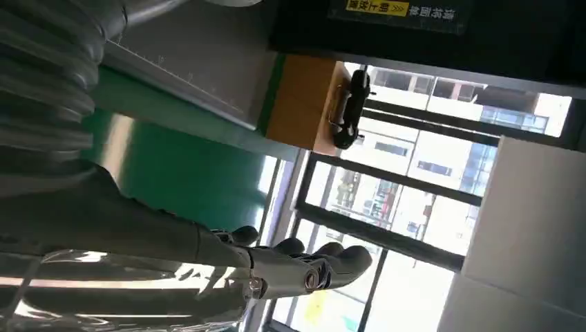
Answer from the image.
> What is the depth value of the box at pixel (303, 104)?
62.3 cm
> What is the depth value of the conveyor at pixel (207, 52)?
38.2 cm
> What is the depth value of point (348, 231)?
293.6 cm
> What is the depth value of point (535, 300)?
207.0 cm
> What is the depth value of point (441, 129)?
260.9 cm
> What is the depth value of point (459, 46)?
41.0 cm
